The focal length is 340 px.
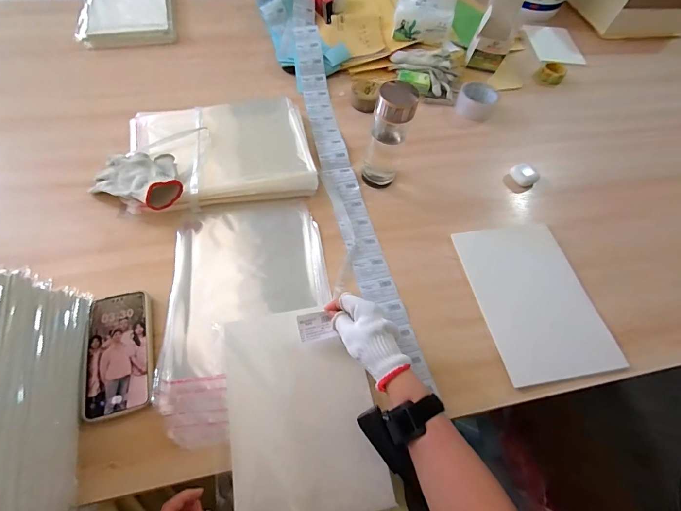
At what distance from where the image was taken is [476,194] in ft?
2.250

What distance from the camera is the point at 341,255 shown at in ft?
1.892

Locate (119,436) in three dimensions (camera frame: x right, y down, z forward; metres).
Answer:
(-0.272, 0.223, 0.416)

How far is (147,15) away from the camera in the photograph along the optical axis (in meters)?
0.888

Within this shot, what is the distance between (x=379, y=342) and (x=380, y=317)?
32 millimetres

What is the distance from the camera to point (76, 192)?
2.033ft

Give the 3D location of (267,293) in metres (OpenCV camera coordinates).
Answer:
(-0.115, 0.060, 0.532)

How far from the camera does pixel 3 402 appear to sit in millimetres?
324

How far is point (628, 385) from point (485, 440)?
0.677 m

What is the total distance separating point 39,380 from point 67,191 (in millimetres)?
402

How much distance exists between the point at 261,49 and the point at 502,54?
0.616 meters

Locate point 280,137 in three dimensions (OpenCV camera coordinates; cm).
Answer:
(-13.3, -26.2, 73.6)

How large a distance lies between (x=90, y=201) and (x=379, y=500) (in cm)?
66.4

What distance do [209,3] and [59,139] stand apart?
613mm

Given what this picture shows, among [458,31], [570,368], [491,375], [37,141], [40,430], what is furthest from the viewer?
[458,31]

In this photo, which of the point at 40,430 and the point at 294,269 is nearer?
the point at 40,430

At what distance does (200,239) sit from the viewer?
22.57 inches

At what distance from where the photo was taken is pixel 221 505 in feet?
1.316

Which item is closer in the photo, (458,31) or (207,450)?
(207,450)

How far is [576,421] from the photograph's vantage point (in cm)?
93.2

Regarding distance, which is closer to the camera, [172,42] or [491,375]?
[491,375]

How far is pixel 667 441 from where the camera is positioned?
1221 millimetres

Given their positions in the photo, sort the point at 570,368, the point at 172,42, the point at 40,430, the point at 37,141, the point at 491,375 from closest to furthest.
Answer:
the point at 40,430 < the point at 491,375 < the point at 570,368 < the point at 37,141 < the point at 172,42
